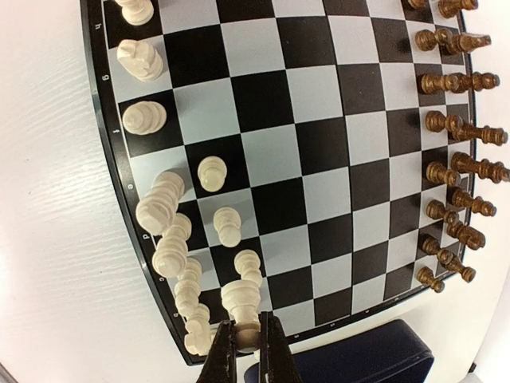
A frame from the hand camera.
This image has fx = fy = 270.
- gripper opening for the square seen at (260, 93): 3 cm
